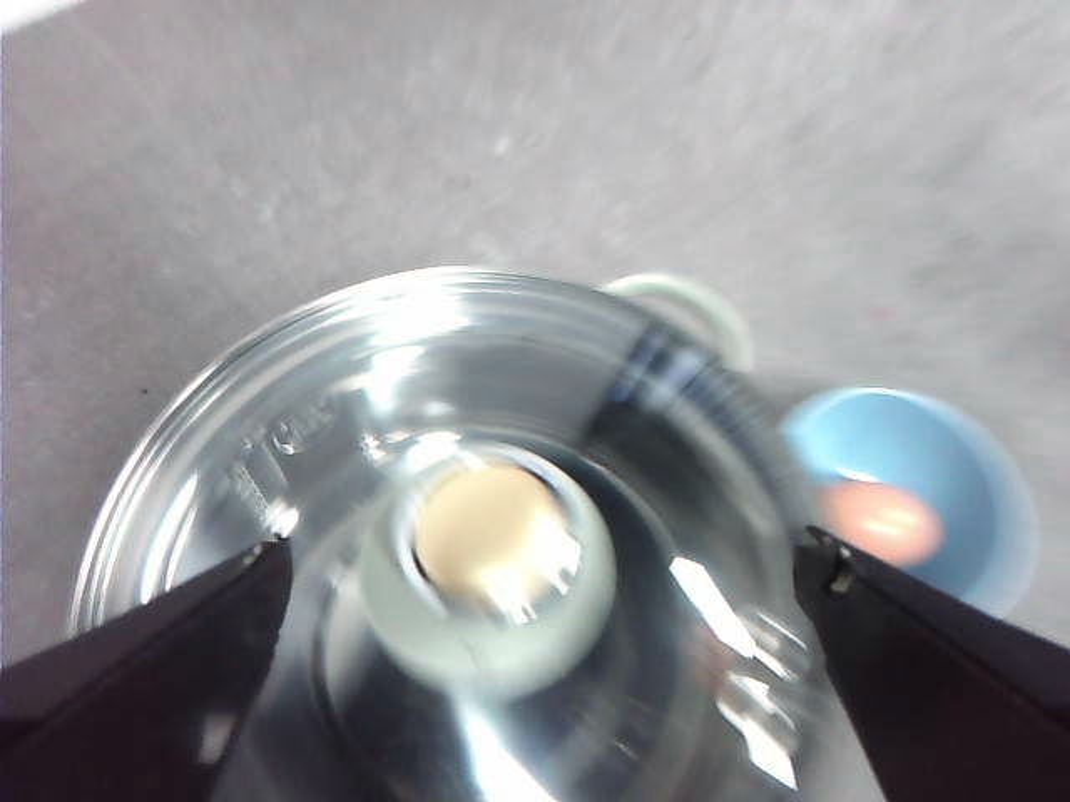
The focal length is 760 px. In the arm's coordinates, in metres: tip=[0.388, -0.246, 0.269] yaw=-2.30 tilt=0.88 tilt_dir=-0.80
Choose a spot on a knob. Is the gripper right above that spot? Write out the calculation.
Knob: at (490, 575)
Spot straight below the gripper: (523, 657)
Error right in the picture ≈ -0.009 m
Error up in the picture ≈ 0.015 m
Picture right, in the arm's axes = (cos(yaw), sin(yaw)) = (cos(-2.30), sin(-2.30)) = (-0.666, -0.746)
Picture up, in the arm's axes = (-sin(yaw), cos(yaw)) = (0.746, -0.666)
Move = error right * picture right + error up * picture up = -0.009 * (-0.666, -0.746) + 0.015 * (0.746, -0.666) = (0.017, -0.003) m
Target = tip + move = (0.388, -0.246) + (0.017, -0.003) = (0.405, -0.249) m
Length of the move = sqrt(0.017^2 + (-0.003)^2) = 0.017 m
Lined up (within 0.02 m)? 0.017 < 0.02, so yes
